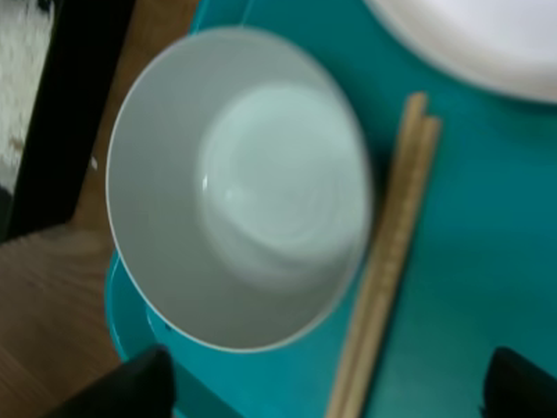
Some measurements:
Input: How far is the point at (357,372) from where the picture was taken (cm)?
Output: Depth: 19.8 cm.
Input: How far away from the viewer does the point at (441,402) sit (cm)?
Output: It's about 18.2 cm away.
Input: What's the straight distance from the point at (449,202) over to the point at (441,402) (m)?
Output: I get 0.084 m.
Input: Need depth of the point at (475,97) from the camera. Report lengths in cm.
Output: Roughly 16.4 cm.
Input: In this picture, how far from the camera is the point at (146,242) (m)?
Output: 0.208 m, roughly.
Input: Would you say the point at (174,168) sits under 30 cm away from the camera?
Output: Yep.
